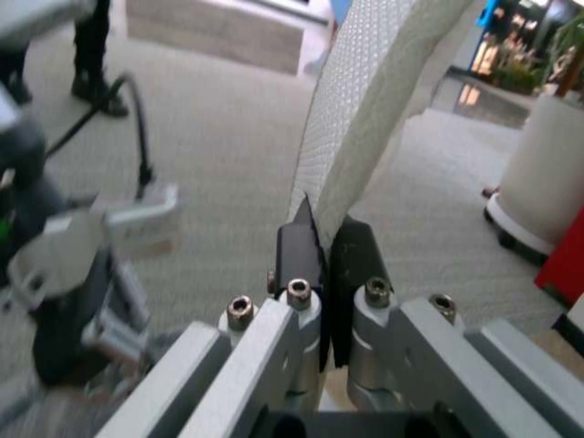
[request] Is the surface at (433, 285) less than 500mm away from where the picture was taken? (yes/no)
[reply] no
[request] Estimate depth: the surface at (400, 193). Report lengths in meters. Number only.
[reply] 1.381
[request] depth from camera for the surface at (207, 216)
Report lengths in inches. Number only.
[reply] 35.7
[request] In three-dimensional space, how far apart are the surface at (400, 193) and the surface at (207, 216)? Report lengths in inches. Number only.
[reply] 35.7
